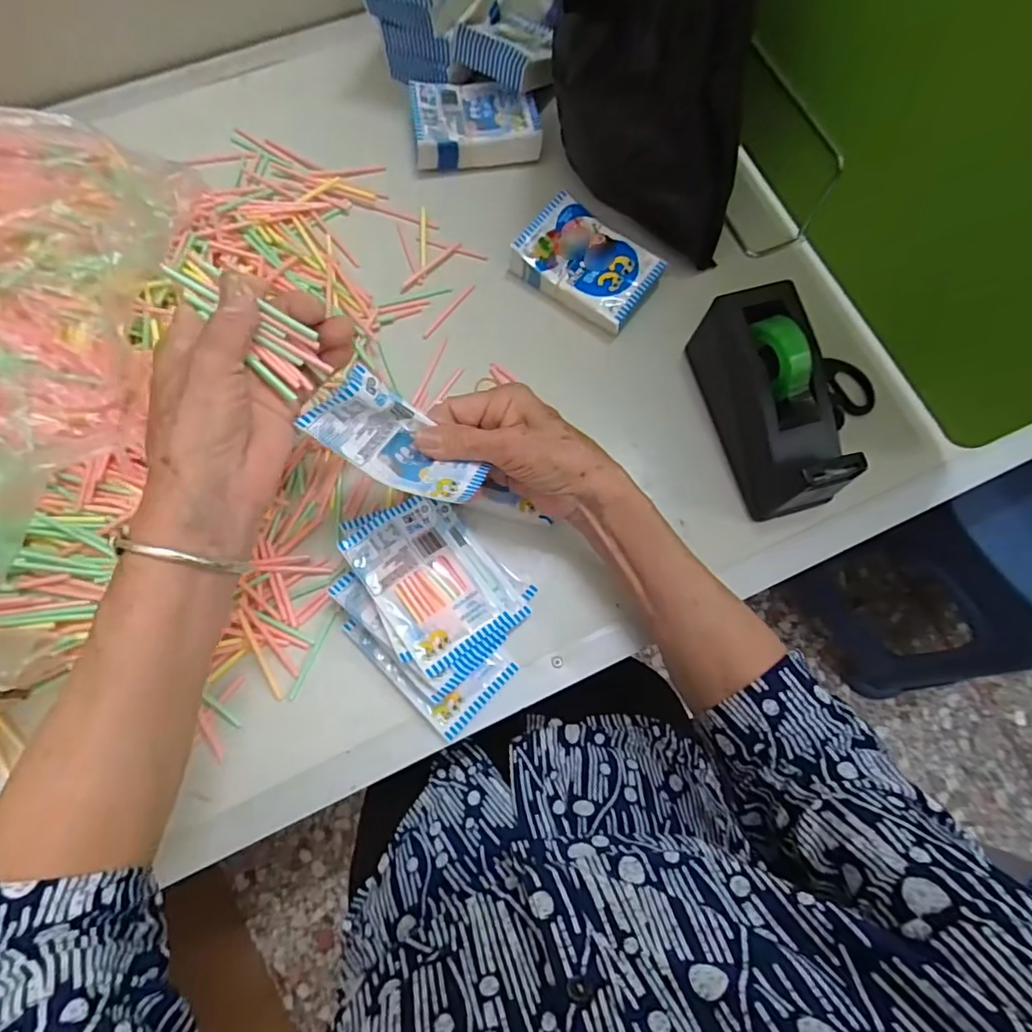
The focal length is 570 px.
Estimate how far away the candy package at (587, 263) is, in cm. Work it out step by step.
Endpoints: (527, 224), (642, 305)
Actual span ~ 11.3 cm
Apparent span = sqrt((642 - 527)**2 + (305 - 224)**2) = 141 px
Depth = focal length * actual span / apparent span = 570 * 11.3 / 141 = 45.7 cm
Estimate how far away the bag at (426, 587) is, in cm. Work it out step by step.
Endpoints: (401, 503), (481, 649)
Actual span ~ 11.1 cm
Apparent span = sqrt((481 - 401)**2 + (649 - 503)**2) = 166 px
Depth = focal length * actual span / apparent span = 570 * 11.1 / 166 = 38.1 cm
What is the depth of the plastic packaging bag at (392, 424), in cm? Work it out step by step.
Endpoints: (327, 393), (464, 503)
Actual span ~ 10.1 cm
Apparent span = sqrt((464 - 327)**2 + (503 - 393)**2) = 176 px
Depth = focal length * actual span / apparent span = 570 * 10.1 / 176 = 32.7 cm
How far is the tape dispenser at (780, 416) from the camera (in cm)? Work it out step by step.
Endpoints: (740, 290), (825, 503)
Actual span ~ 16.1 cm
Apparent span = sqrt((825 - 740)**2 + (503 - 290)**2) = 229 px
Depth = focal length * actual span / apparent span = 570 * 16.1 / 229 = 40.1 cm
